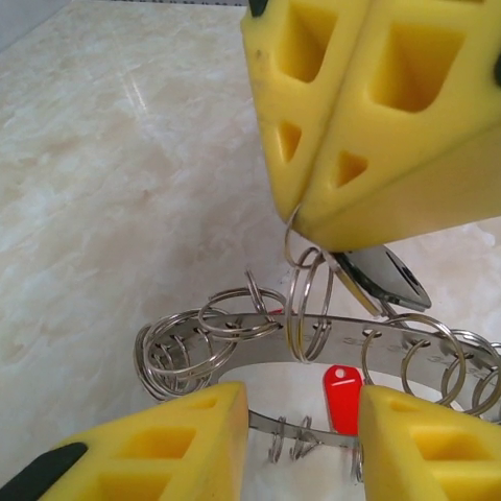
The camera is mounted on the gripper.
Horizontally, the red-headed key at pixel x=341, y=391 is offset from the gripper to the right.
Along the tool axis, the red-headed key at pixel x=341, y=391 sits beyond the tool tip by 10.9 cm.
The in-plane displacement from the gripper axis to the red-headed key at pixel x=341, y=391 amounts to 2.3 cm right and 10.3 cm down.
